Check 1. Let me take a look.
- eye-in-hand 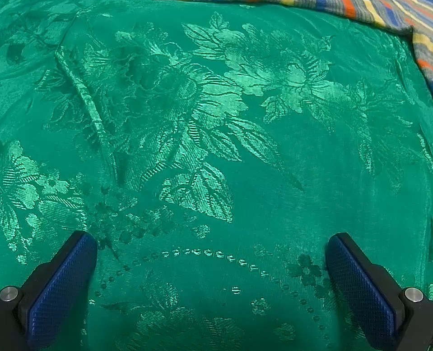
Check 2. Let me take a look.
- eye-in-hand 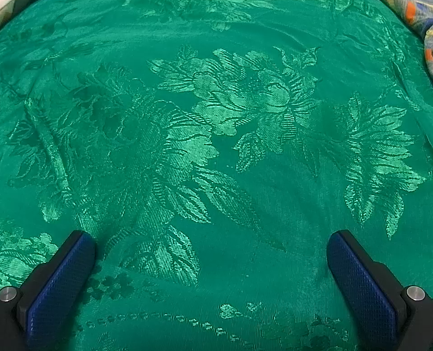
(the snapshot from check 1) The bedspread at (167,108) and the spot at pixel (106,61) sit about 0.049 meters from each other.
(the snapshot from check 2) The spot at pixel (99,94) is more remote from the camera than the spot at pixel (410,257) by 0.051 meters.
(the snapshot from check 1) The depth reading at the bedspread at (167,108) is 0.118 meters.
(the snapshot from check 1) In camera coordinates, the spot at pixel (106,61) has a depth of 0.129 meters.
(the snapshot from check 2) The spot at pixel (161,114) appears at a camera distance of 0.116 meters.
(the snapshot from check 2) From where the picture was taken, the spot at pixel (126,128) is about 0.112 meters away.
